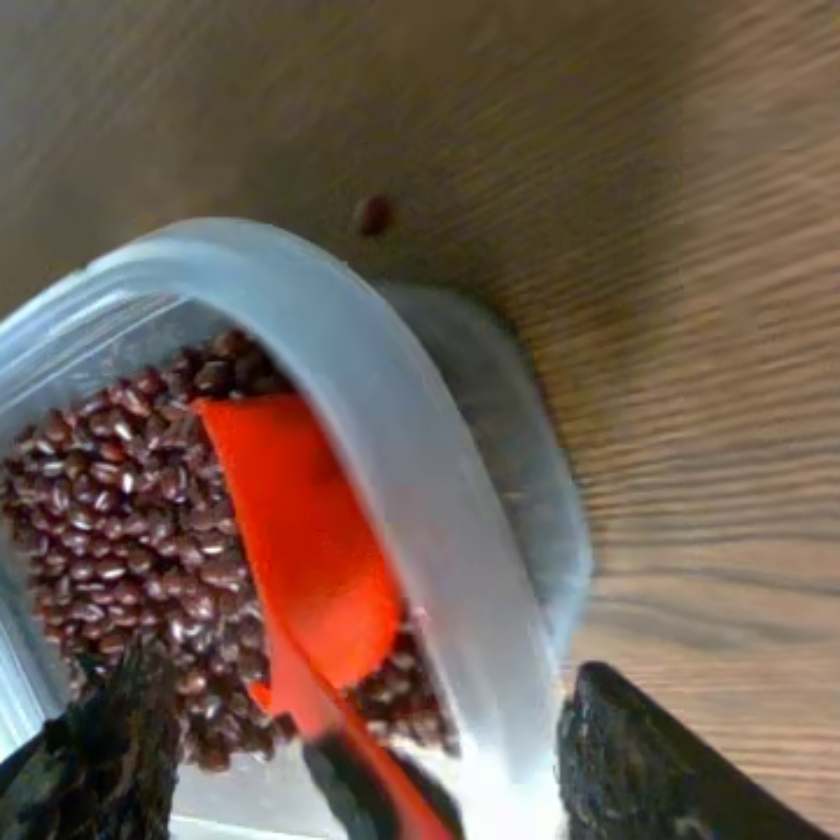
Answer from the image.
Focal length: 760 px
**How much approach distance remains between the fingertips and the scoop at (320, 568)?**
About 3.0 cm.

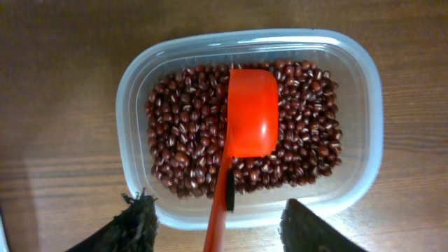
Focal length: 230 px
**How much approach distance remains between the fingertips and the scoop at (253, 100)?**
About 6.3 cm.

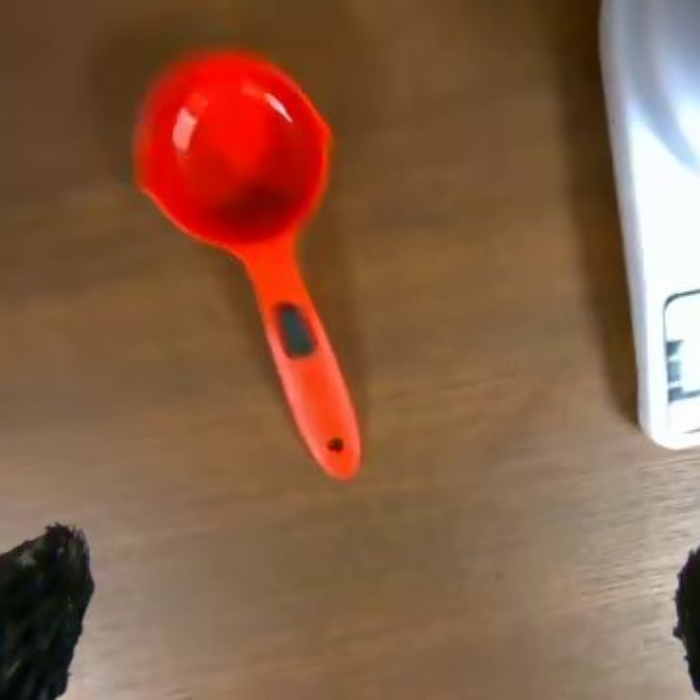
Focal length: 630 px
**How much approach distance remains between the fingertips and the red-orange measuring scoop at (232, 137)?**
About 15.8 cm.

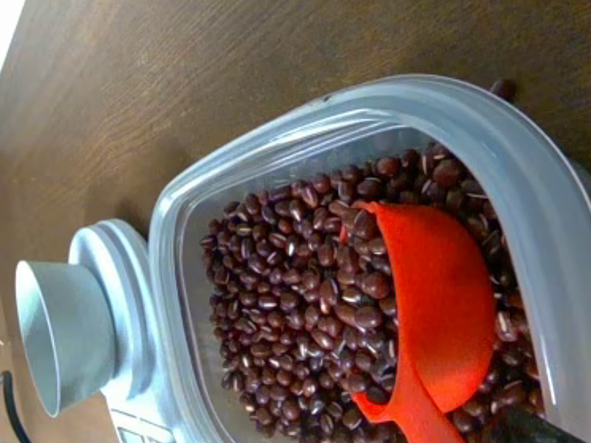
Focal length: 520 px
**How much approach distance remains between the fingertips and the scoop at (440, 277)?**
About 3.4 cm.

